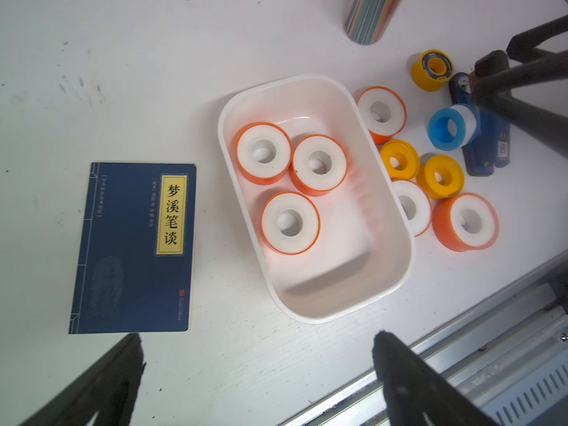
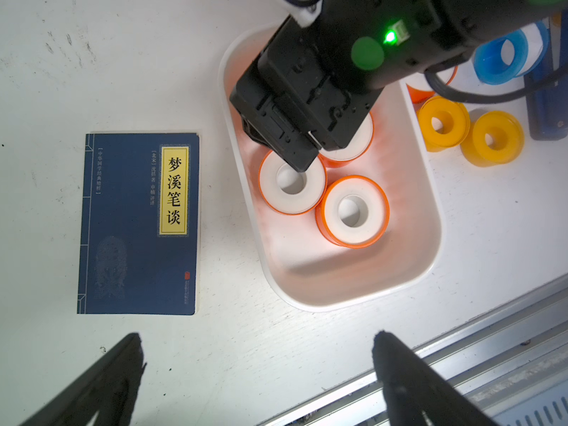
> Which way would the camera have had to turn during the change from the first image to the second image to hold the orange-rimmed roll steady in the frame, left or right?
Left
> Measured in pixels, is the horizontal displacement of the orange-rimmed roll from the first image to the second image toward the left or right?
Left
